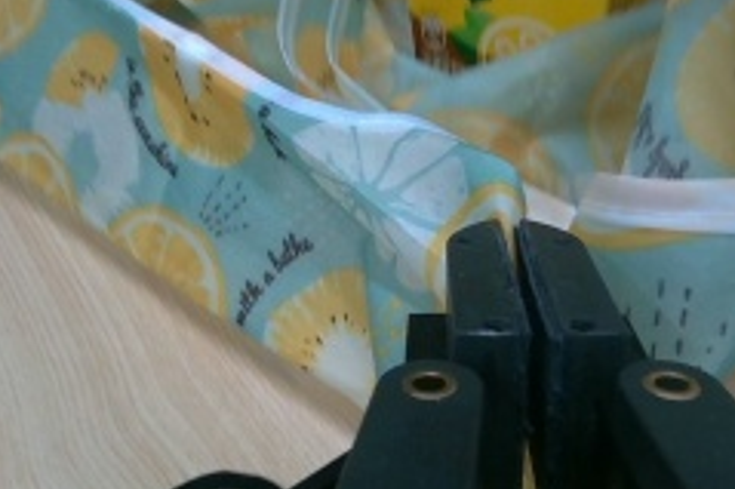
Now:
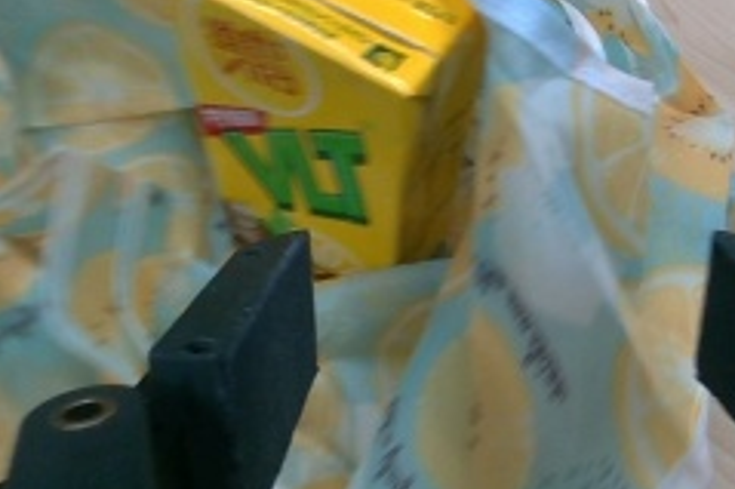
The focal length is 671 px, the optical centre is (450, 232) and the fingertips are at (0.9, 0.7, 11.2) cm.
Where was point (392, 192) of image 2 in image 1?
out of view
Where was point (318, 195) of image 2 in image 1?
out of view
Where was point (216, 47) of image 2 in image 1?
out of view
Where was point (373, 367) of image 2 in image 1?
[586, 136]
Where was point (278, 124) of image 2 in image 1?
out of view
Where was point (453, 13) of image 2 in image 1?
out of view
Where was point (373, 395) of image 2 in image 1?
[591, 162]
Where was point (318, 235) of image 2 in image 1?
[516, 21]
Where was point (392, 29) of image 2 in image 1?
out of view
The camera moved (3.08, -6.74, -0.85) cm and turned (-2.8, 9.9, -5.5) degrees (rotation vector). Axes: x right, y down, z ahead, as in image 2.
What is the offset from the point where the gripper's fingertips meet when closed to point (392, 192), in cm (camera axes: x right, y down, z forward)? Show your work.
Same point in image 1: out of view, so can't triangulate
Estimated depth ≈ 16.0 cm
Right of the camera = (x - centre x) × depth / focal length = (392 - 450) × 16.0 / 671 = -1.4 cm
Down from the camera = (y - centre y) × depth / focal length = (192 - 232) × 16.0 / 671 = -1.0 cm
From the fingertips = (right, down, depth) - fingertips = (-1.4, -1.0, 16.0) - (0.9, 0.7, 11.2) = (-2.3, -1.7, 4.8) cm
Is that point where the fingertips would close? no
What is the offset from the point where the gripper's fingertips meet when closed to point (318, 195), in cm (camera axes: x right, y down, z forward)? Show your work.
Same point in image 1: out of view, so can't triangulate
Estimated depth ≈ 17.6 cm
Right of the camera = (x - centre x) × depth / focal length = (318 - 450) × 17.6 / 671 = -3.5 cm
Down from the camera = (y - centre y) × depth / focal length = (195 - 232) × 17.6 / 671 = -1.0 cm
From the fingertips = (right, down, depth) - fingertips = (-3.5, -1.0, 17.6) - (0.9, 0.7, 11.2) = (-4.4, -1.7, 6.4) cm
Is that point where the fingertips would close? no
